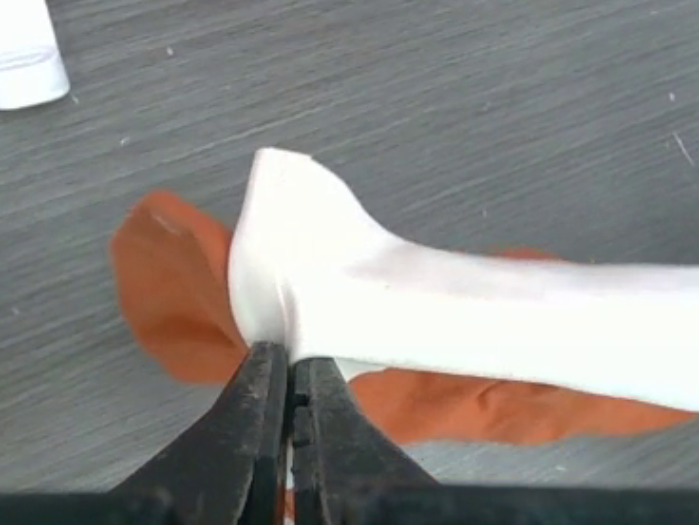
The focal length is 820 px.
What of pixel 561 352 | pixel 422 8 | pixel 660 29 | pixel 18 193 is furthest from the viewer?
pixel 660 29

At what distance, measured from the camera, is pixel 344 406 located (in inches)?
4.40

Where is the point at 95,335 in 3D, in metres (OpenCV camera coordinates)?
(-0.095, 0.027, 0.303)

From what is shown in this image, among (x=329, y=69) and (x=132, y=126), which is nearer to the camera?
(x=132, y=126)

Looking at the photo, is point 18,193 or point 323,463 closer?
point 323,463

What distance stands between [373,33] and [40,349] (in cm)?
18.8

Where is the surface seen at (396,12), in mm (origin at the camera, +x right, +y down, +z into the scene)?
(20, -108, 358)

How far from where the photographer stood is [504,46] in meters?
0.370

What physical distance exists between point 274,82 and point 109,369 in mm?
133

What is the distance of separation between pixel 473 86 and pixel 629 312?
0.766 ft

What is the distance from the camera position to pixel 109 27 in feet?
1.061

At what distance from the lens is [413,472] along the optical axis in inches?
3.49

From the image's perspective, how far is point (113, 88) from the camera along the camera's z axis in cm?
32.0

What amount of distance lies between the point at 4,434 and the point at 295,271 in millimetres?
197

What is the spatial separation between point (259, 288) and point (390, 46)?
0.235 metres

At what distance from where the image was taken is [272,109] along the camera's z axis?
33.6cm

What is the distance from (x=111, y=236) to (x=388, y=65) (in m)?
0.138

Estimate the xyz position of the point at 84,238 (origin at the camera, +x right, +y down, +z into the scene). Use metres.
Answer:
(-0.101, -0.009, 0.308)

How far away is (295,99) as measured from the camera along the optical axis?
0.339m

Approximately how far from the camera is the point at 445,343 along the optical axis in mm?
141

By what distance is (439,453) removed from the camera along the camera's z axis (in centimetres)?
33.0

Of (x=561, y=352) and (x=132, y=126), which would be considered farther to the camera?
(x=132, y=126)

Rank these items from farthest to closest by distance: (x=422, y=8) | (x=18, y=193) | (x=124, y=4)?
(x=422, y=8) > (x=124, y=4) > (x=18, y=193)
